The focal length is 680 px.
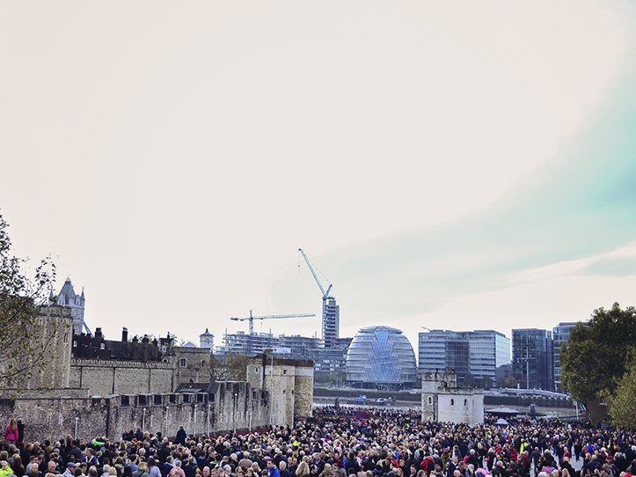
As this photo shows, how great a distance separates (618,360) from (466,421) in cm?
1585

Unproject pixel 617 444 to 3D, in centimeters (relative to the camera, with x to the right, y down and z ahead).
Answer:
(1541, 1063, 3463)

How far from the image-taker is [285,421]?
67113 mm

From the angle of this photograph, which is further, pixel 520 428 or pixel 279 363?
pixel 279 363

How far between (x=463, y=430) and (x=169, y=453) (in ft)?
99.1

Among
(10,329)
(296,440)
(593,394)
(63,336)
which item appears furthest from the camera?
(593,394)

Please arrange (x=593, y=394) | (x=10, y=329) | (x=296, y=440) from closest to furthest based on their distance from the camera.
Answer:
(x=10, y=329) < (x=296, y=440) < (x=593, y=394)

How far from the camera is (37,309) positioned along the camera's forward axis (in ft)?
84.8

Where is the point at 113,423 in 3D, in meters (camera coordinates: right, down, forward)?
(-11.29, 10.20, 37.41)

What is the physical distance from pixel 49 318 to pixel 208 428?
13892 mm

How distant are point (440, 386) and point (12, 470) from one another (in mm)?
60533

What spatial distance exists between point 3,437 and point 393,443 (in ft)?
58.7

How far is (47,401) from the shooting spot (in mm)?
33499

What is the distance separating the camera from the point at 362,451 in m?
24.1

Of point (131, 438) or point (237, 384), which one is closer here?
point (131, 438)

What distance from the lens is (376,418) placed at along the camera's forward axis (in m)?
63.7

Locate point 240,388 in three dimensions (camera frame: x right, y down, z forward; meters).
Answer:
(-6.59, 12.79, 57.75)

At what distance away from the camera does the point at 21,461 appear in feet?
53.3

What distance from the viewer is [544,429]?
51.8 m

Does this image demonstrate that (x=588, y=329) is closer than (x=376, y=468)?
No

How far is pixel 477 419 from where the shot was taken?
225 feet

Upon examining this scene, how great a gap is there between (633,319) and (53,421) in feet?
181

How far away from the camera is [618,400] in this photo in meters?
49.4
